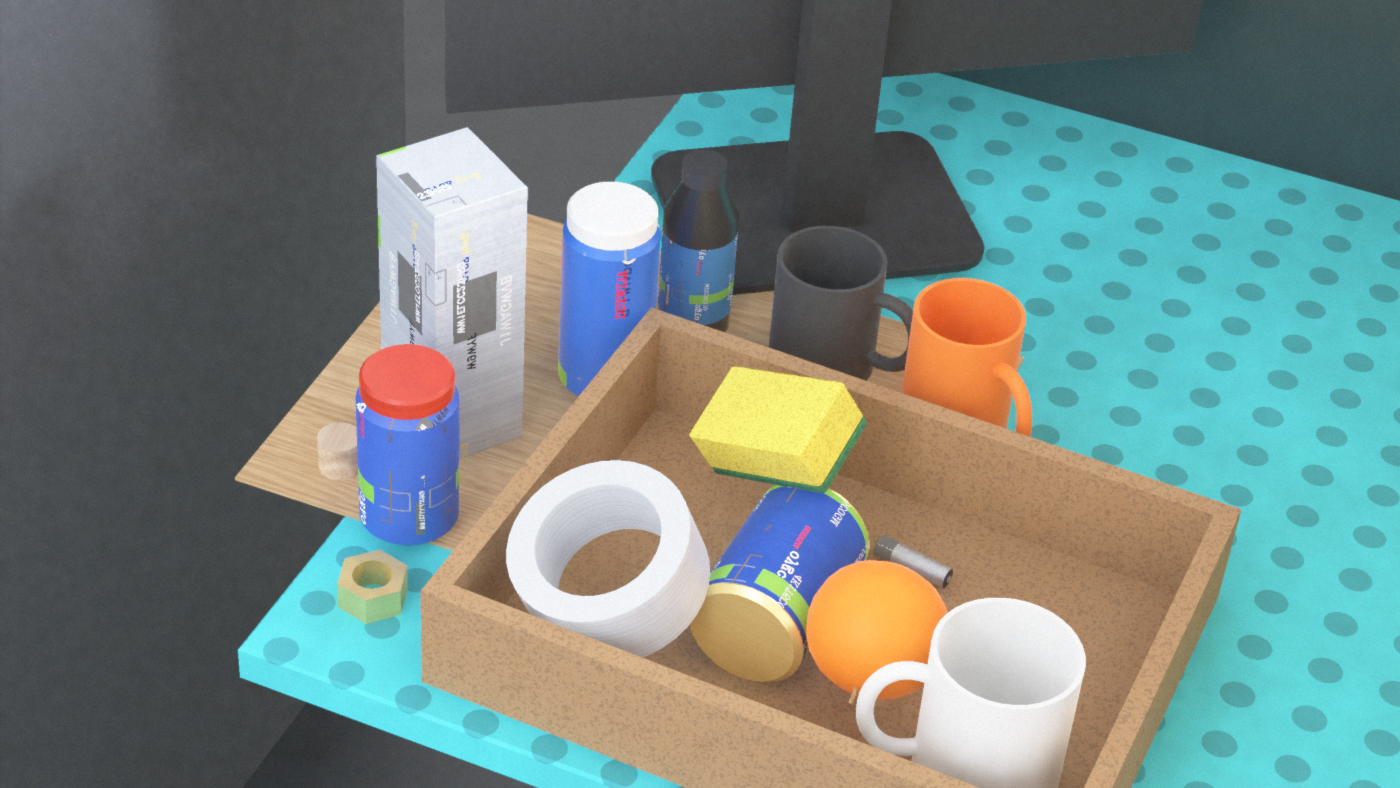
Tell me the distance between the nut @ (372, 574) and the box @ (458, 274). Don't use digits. nineteen centimetres
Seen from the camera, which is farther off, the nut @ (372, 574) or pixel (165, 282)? pixel (165, 282)
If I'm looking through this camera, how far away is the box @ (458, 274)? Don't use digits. one hundred fifty-eight centimetres
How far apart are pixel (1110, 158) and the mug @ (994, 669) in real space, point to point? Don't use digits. sixty-two centimetres
